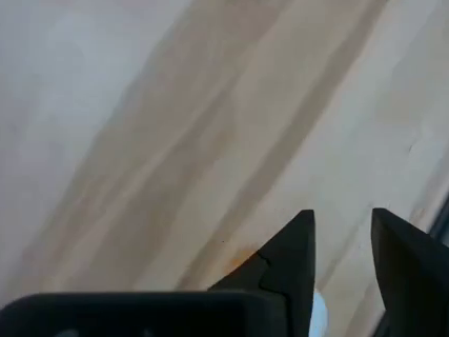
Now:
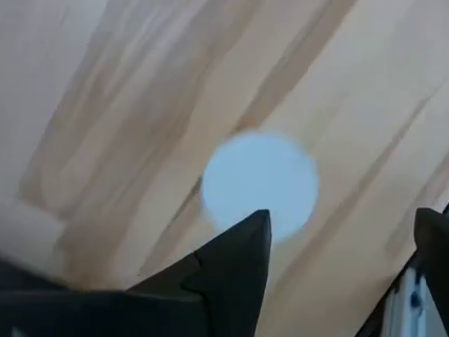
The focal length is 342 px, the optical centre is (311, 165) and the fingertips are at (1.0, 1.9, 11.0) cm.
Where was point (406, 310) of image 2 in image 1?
out of view
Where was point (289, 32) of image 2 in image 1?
[260, 152]
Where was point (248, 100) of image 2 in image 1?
[222, 214]
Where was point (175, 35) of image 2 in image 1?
[161, 157]
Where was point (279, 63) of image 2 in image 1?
[250, 180]
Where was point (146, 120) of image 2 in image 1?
[129, 234]
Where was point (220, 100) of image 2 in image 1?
[197, 216]
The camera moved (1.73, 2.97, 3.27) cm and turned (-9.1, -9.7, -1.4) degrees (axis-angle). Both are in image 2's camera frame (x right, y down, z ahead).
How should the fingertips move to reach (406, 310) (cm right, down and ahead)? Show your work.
Same point in image 1: out of view, so can't triangulate
Estimated depth ≈ 21.7 cm
Right of the camera = (x − centre x) × depth ÷ focal length = (406 − 311) × 21.7 ÷ 342 = 6.0 cm
Down from the camera = (y − centre y) × depth ÷ focal length = (310 − 165) × 21.7 ÷ 342 = 9.2 cm
From the fingertips = (right, down, depth) − fingertips = (6.0, 9.2, 21.7) − (1.0, 1.9, 11.0) = (5.0, 7.3, 10.7) cm
Between the fingers? no
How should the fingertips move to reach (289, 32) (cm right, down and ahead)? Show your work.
Same point in image 1: (260, 152)
Lens distortion: small
Corrected for the turn = (260, 152) rotated by (9.1, 9.7, 1.4) degrees = (319, 97)
Shift in y = 97 − 32 = 65 px
Pixels from centre = 97 − 165 = -68 px
Depth = (focal length × move down − pixels from centre × move ahead) ÷ shift = (342 × 2.97 − (-68) × 3.27) ÷ 65 = (1015.74 − (-222.36)) ÷ 65 = 1238.1 ÷ 65 = 19.0 cm
Right of the camera = (x − centre x) × depth ÷ focal length = (289 − 311) × 19.0 ÷ 342 = -1.2 cm
Down from the camera = (y − centre y) × depth ÷ focal length = (32 − 165) × 19.0 ÷ 342 = -7.4 cm
From the fingertips = (right, down, depth) − fingertips = (-1.2, -7.4, 19.0) − (1.0, 1.9, 11.0) = (-2.2, -9.3, 8.0) cm
Between the fingers? no
